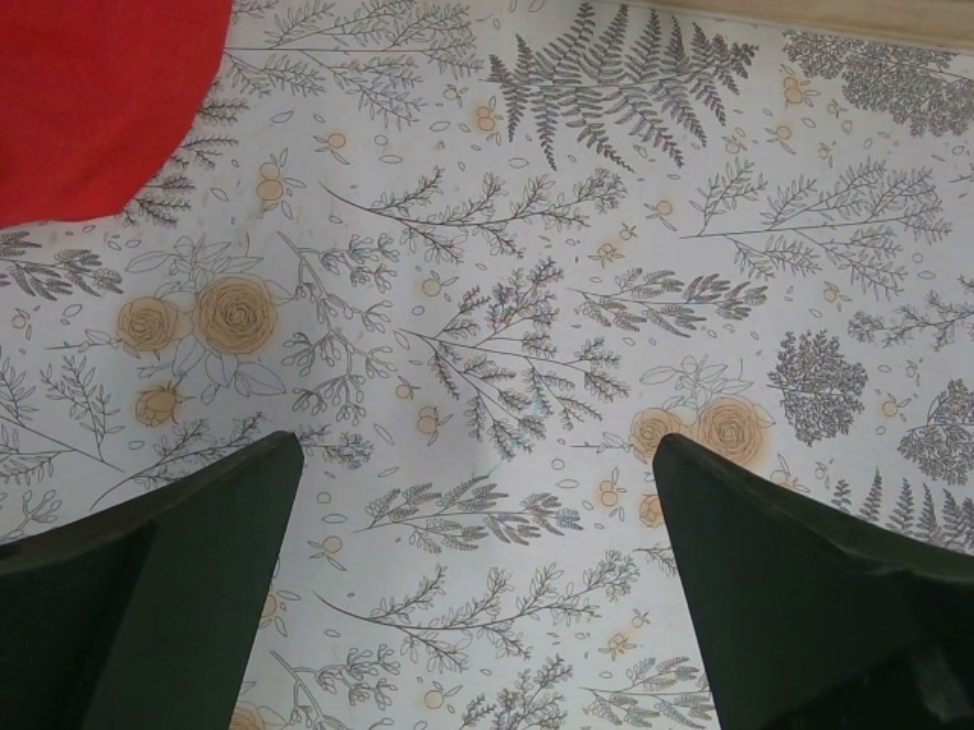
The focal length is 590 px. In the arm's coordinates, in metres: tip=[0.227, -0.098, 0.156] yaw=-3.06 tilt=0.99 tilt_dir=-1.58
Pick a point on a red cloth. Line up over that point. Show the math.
Red cloth: at (107, 79)
Where the gripper would land: (439, 441)
Error right in the picture ≈ -0.152 m
Error up in the picture ≈ 0.161 m
Picture right, in the arm's axes = (cos(yaw), sin(yaw)) = (cos(-3.06), sin(-3.06)) = (-0.997, -0.082)
Picture up, in the arm's axes = (-sin(yaw), cos(yaw)) = (0.082, -0.997)
Move = error right × picture right + error up × picture up = -0.152 × (-0.997, -0.082) + 0.161 × (0.082, -0.997) = (0.165, -0.148) m
New position = tip + move = (0.227, -0.098) + (0.165, -0.148) = (0.392, -0.246) m
Length of the move = √(0.165² + (-0.148)²) = 0.222 m
Lined up already (within 0.02 m)? 0.222 ≥ 0.02, so no
